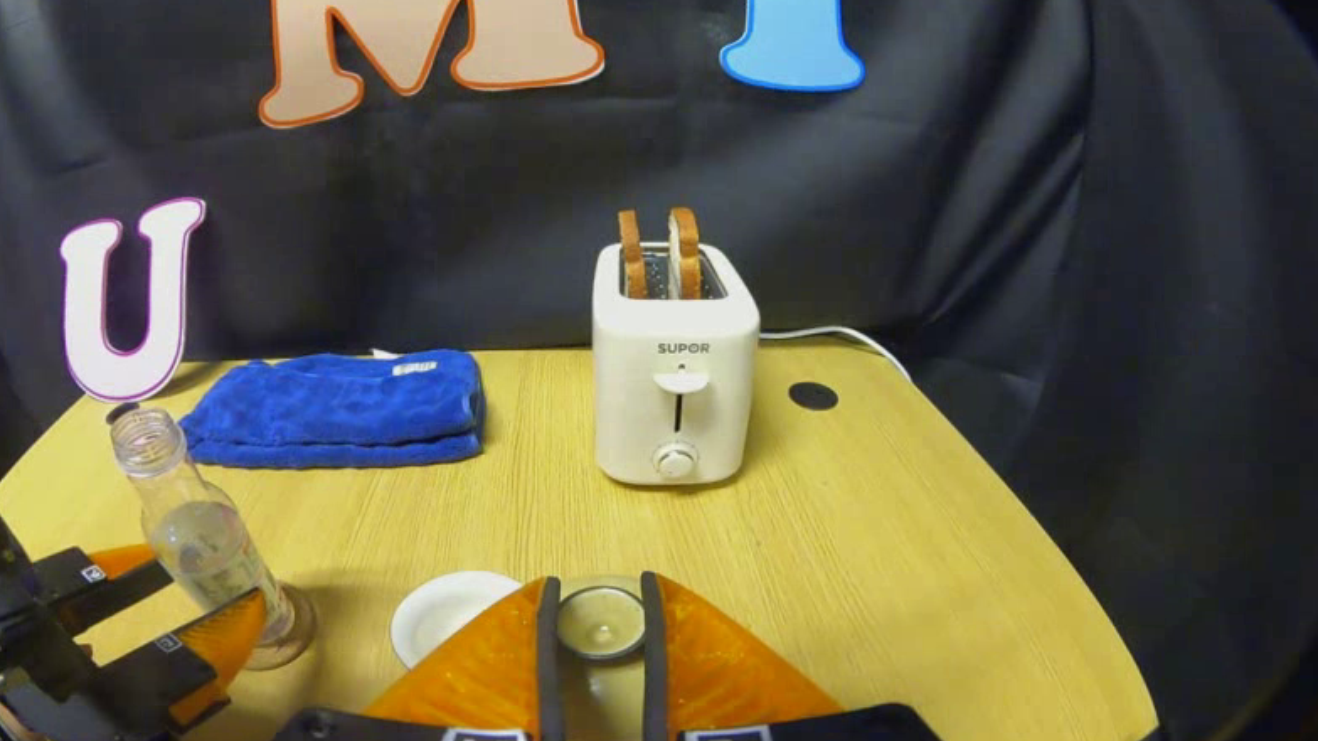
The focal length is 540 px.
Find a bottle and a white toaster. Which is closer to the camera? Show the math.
Bottle: pixel (199, 538), depth ≈ 19.3 cm
White toaster: pixel (670, 344), depth ≈ 36.4 cm
Comparison: 19.3 < 36.4
Closer to the camera: bottle
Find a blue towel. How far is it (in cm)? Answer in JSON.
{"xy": [318, 411], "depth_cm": 49.4}
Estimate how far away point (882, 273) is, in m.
0.588
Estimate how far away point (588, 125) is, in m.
0.519
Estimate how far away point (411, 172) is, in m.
0.539
